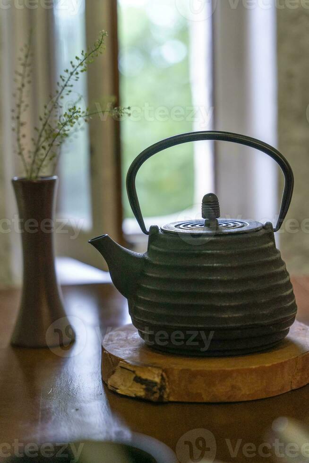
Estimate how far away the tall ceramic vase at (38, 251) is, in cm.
109.3
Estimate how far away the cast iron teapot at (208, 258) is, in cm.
96.0
